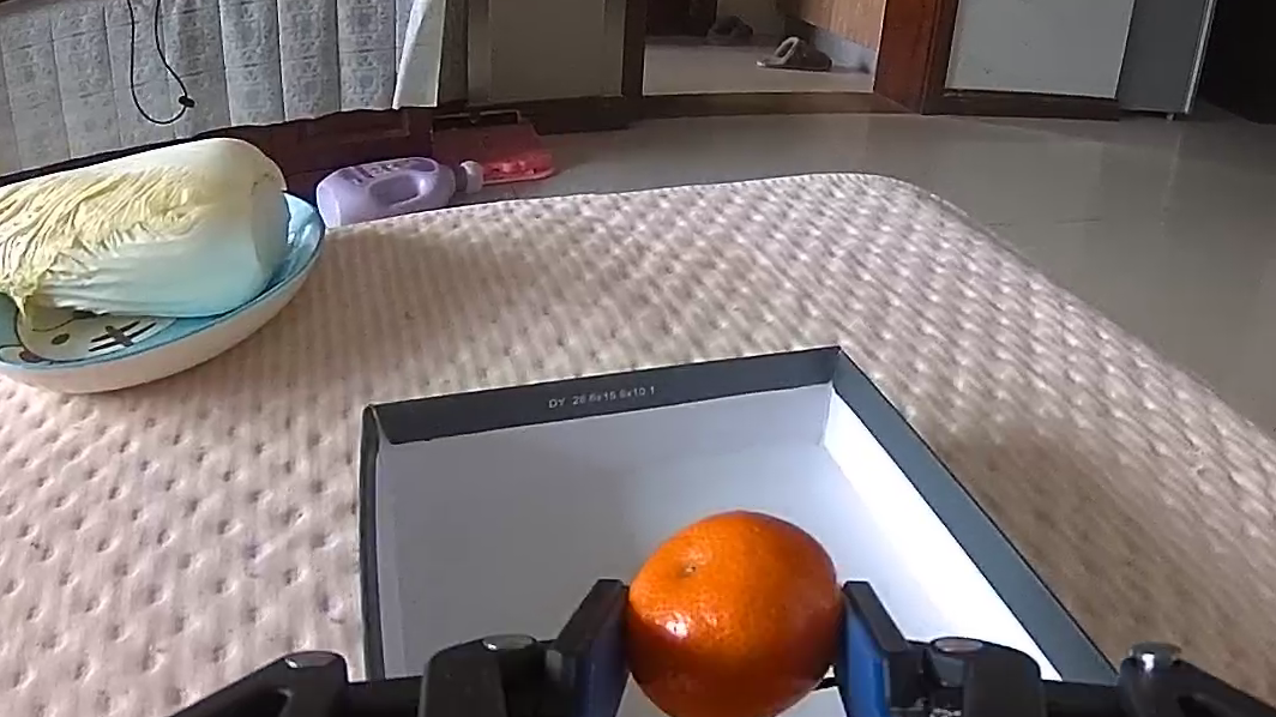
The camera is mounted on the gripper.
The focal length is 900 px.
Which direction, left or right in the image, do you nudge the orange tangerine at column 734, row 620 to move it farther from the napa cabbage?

Right.

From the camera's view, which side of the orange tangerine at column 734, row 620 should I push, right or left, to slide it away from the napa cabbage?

Left.

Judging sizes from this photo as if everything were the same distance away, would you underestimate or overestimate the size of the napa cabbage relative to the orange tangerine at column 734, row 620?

Underestimate.

